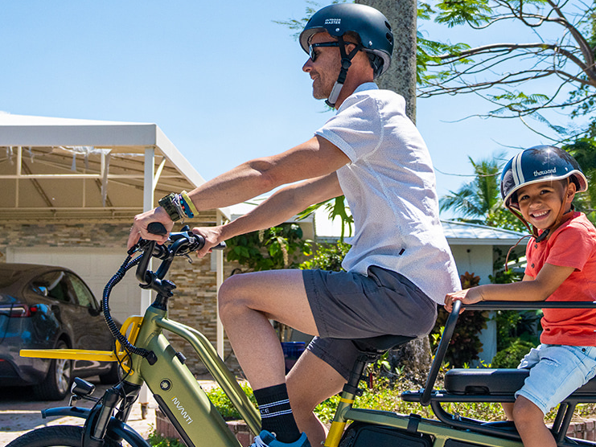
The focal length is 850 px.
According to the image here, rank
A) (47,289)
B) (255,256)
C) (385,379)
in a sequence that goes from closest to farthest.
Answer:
(385,379) < (47,289) < (255,256)

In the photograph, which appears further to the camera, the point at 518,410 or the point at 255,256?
the point at 255,256

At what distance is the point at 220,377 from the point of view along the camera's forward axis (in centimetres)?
299

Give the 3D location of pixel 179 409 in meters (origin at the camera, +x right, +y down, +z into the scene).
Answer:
(-0.42, 0.65, 2.95)

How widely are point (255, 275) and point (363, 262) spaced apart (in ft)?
1.23

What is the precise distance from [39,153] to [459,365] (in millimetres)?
6424

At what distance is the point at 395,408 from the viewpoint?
6232 millimetres

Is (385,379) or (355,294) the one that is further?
(385,379)

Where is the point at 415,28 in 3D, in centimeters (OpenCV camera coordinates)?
(99, -164, 721)

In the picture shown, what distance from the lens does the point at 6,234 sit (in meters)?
16.8

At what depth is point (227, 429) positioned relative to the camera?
2930mm

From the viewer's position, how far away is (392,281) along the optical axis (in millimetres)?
2796

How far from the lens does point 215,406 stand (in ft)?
9.86

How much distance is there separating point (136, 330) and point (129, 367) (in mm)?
138

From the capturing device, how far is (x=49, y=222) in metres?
16.4

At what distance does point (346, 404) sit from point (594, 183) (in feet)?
32.5

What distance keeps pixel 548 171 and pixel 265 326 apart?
3.78ft

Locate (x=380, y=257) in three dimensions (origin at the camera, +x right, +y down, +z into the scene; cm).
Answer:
(28, 12, 286)

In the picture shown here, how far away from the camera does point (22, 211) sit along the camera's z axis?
599 inches

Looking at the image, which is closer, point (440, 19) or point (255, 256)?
point (440, 19)

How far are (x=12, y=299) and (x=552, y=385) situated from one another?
7100 mm

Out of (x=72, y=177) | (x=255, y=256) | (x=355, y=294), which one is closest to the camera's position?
(x=355, y=294)

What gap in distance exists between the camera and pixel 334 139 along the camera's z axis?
278 centimetres
